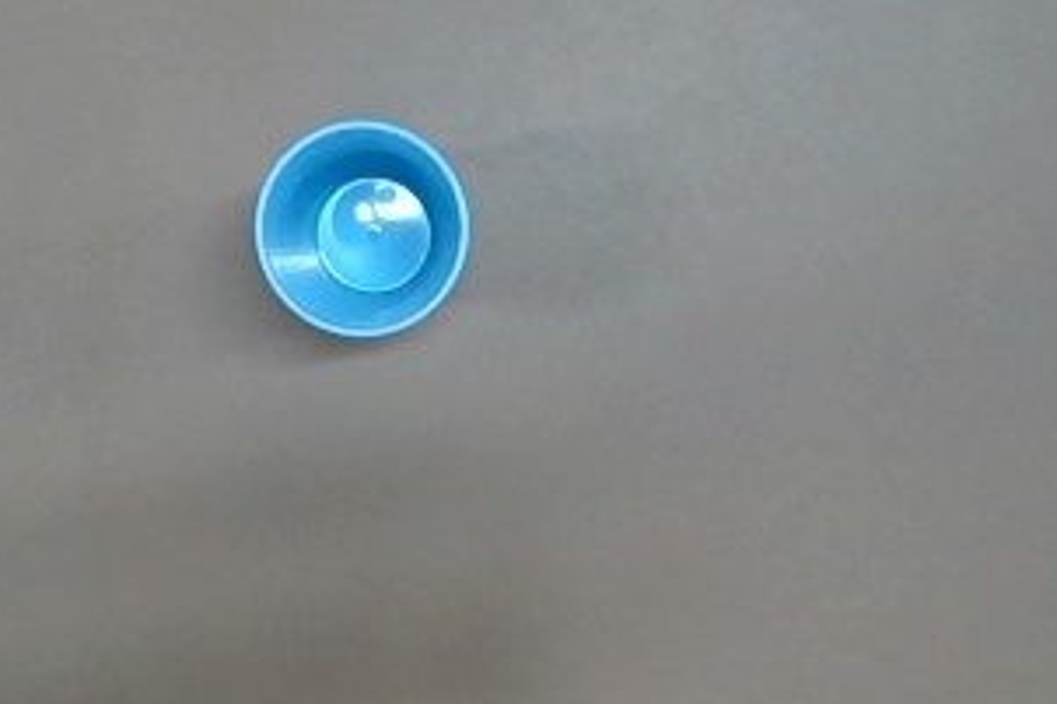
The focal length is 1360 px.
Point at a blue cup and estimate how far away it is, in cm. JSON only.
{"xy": [362, 208], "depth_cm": 61.0}
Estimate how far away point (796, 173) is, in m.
0.619
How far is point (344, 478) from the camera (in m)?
0.638
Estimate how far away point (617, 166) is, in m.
0.621
